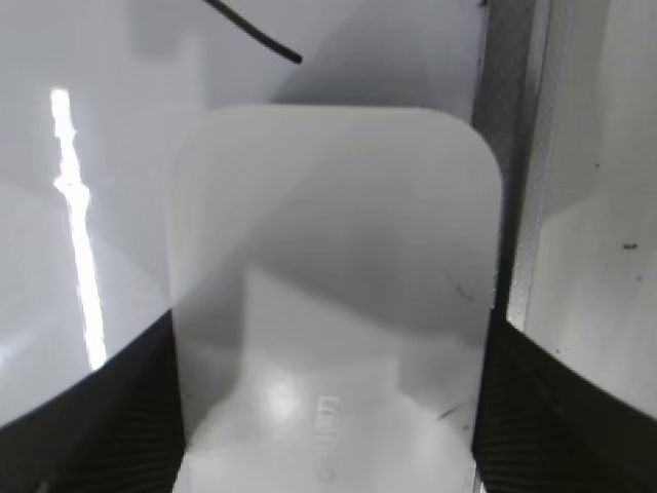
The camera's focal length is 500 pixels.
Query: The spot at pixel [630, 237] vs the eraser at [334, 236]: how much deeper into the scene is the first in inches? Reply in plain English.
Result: About 1.6 in further away.
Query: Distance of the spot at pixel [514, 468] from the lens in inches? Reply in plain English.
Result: 3.5 in, roughly.
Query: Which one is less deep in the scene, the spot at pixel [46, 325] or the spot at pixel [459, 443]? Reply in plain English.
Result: It's the spot at pixel [459, 443].
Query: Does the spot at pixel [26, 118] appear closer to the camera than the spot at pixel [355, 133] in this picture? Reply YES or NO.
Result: NO.
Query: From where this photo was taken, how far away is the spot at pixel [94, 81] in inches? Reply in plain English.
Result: That's 4.9 in.
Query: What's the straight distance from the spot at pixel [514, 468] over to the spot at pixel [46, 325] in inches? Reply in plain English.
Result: Somewhere around 5.3 in.
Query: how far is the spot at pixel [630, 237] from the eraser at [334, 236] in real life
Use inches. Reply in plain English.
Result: 3.5 in or so.
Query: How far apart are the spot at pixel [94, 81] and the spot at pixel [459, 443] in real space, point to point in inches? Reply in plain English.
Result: Around 4.6 in, point to point.
